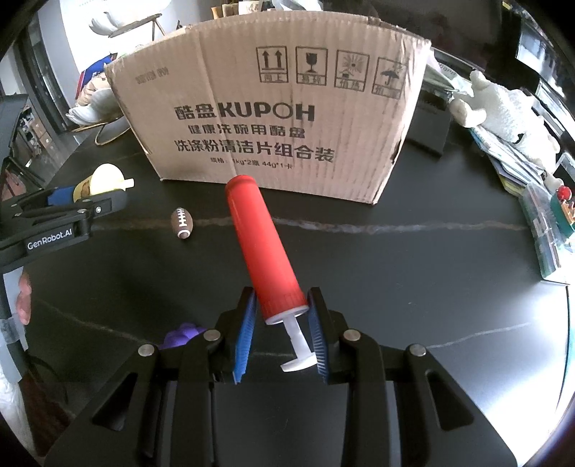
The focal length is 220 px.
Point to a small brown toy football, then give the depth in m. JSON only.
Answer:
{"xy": [182, 224], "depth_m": 0.174}

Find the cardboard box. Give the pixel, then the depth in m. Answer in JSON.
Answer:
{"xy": [273, 119], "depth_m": 0.133}

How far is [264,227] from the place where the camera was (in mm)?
128

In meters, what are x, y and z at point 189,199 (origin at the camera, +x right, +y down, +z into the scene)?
(-0.094, -0.036, 0.210)

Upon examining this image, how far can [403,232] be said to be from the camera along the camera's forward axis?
0.579ft

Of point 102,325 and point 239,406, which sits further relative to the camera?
point 102,325

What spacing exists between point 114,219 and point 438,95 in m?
0.491

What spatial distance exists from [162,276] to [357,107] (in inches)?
7.63

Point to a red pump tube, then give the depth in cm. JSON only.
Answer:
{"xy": [262, 252], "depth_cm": 12.0}

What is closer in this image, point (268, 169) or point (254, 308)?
point (254, 308)

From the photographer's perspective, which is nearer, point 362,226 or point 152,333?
point 152,333

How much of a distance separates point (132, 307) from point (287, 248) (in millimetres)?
148

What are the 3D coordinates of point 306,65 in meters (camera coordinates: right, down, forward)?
(0.013, -0.092, 0.094)

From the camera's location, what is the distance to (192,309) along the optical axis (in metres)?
0.154

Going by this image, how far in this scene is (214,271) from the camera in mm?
169

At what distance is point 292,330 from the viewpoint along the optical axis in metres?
0.104

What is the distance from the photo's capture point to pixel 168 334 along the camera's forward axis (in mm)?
131

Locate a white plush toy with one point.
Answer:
(499,103)

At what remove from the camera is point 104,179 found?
0.142m

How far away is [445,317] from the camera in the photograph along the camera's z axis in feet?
0.441

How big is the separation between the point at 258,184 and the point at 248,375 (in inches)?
6.36
